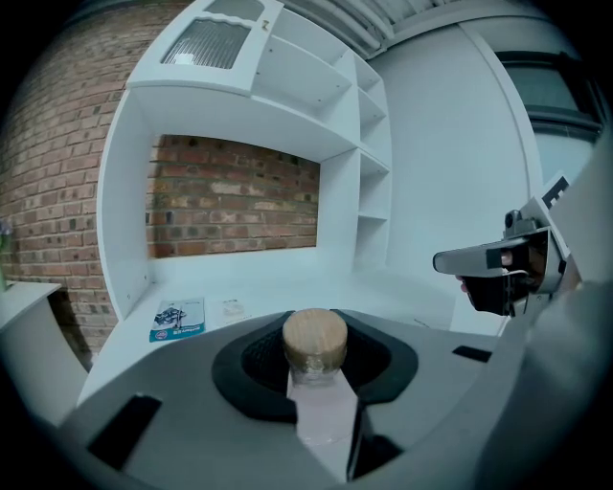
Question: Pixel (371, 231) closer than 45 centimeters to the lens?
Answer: no

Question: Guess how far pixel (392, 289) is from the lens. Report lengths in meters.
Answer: 0.440 meters

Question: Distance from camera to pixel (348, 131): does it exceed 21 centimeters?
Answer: yes

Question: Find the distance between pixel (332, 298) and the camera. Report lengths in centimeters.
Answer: 39.0 centimeters

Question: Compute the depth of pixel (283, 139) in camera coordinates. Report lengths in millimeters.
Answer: 443 millimeters

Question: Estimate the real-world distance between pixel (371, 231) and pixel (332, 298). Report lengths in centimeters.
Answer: 49.1 centimeters

